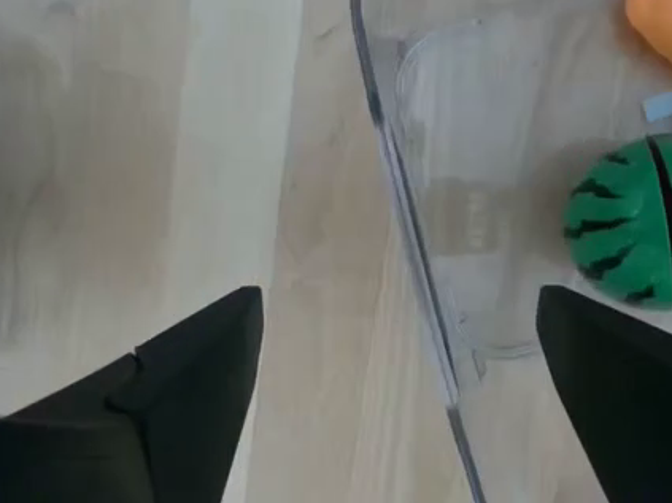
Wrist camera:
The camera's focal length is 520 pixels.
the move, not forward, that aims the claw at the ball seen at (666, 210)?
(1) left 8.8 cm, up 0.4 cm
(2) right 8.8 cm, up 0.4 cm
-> (2)
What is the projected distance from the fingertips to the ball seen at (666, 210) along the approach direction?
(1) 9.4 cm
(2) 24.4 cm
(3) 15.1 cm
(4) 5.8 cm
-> (4)
